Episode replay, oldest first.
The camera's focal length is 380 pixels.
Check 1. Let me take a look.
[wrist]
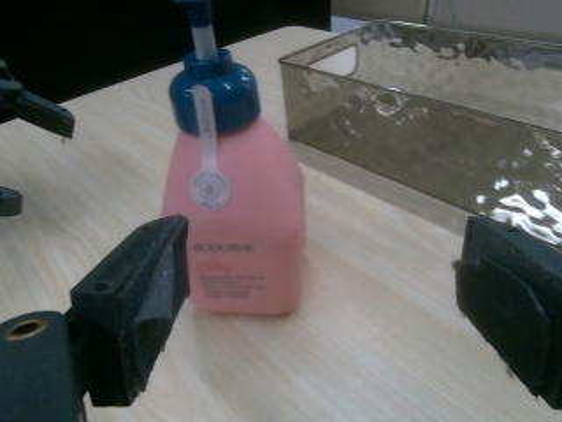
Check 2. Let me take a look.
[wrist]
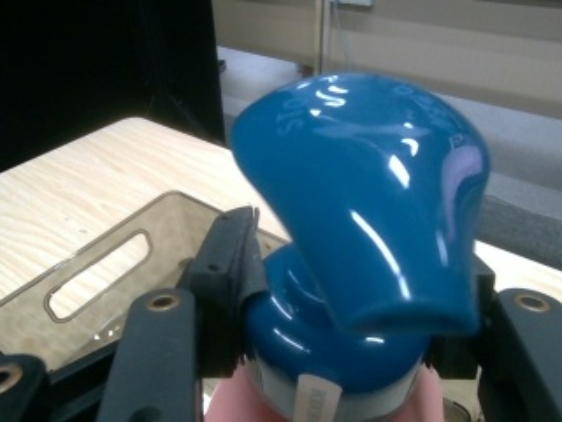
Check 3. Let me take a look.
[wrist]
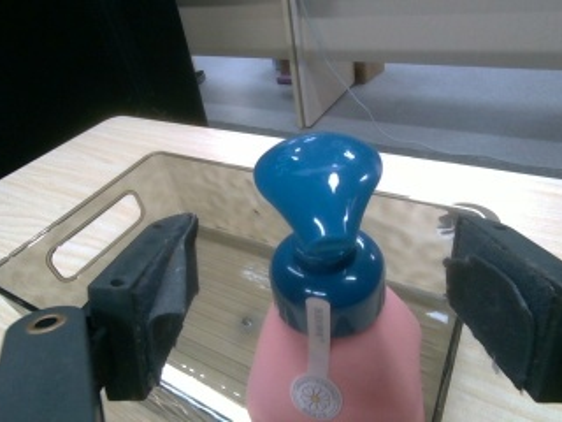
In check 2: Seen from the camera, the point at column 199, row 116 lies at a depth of 59 inches.
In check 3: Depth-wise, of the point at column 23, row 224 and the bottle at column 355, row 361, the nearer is the bottle at column 355, row 361.
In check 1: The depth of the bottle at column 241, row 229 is 7 inches.
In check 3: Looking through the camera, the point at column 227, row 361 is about 10 inches away.
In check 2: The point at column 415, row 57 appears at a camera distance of 57 inches.
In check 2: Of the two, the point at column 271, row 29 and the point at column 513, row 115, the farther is the point at column 513, row 115.
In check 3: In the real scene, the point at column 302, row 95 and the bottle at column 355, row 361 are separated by 69 inches, point to point.
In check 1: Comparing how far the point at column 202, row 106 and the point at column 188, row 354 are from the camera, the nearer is the point at column 202, row 106.
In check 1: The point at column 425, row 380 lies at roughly 7 inches from the camera.
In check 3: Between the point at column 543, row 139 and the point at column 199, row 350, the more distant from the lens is the point at column 543, row 139.
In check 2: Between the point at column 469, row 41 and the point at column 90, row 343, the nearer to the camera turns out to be the point at column 90, row 343.
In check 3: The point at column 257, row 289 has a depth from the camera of 11 inches.
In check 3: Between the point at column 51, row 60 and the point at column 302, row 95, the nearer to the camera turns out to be the point at column 51, row 60.
